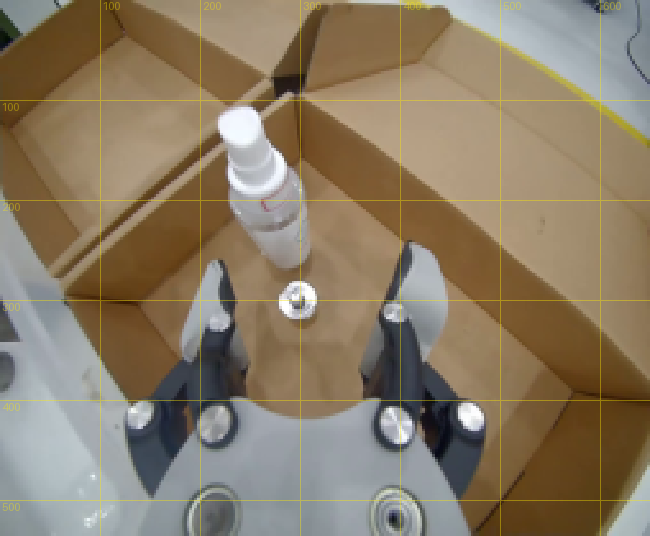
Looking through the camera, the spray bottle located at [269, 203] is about 11 cm away.
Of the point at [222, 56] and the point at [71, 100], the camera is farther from the point at [71, 100].
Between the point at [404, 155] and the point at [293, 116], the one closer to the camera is the point at [404, 155].
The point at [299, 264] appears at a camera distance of 20 cm.
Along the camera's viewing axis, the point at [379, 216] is 21 cm out.
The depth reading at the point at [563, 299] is 13 cm.
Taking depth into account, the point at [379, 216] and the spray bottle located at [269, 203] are 13 cm apart.
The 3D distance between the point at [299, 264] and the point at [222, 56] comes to 20 cm.
